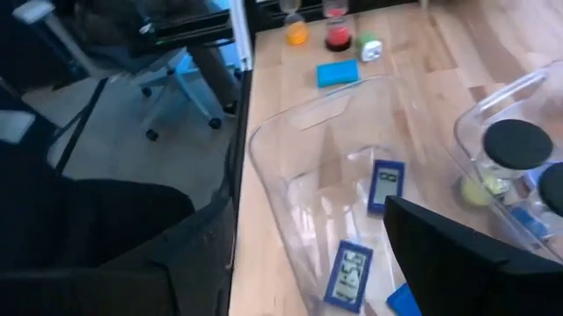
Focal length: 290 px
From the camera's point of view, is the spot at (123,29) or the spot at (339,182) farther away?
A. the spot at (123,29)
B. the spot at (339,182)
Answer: A.
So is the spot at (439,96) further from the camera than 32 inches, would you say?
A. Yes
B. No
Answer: B.
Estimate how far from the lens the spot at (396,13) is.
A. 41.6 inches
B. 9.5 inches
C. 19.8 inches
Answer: C.
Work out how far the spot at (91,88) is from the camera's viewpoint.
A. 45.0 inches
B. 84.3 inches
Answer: B.
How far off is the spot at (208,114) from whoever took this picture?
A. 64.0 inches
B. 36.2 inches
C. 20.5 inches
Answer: A.
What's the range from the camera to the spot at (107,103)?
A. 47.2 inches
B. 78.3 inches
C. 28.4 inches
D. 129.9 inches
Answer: B.
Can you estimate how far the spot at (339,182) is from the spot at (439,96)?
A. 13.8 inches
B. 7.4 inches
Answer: B.
